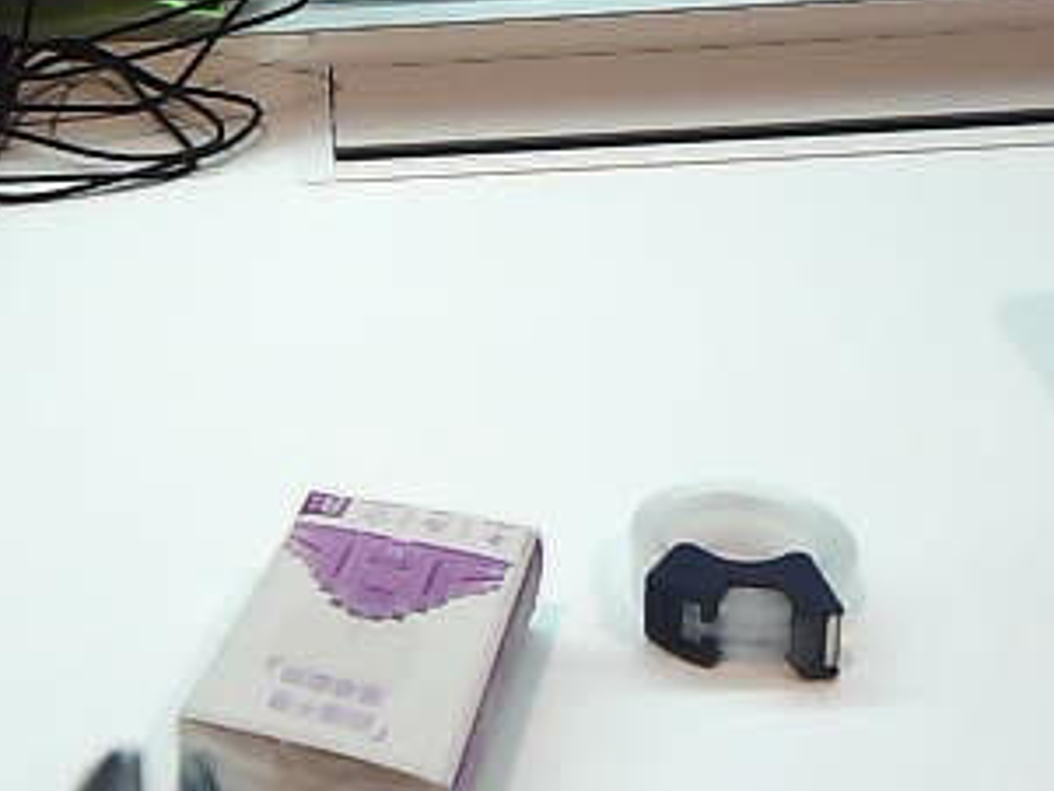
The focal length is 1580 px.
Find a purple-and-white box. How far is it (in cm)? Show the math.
Position in the image: (337, 708)
Edge pixels: (231, 630), (492, 713)
Span in the image = √((492 − 231)² + (713 − 630)²) = 274 px
Real span ≈ 5.3 cm
Depth = focal length × real span ÷ span in the image = 1580 × 5.3 ÷ 274 = 30.6 cm
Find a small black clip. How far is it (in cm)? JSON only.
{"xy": [688, 575], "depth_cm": 33.9}
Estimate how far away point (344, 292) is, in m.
0.49
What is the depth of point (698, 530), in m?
0.36
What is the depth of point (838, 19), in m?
0.67
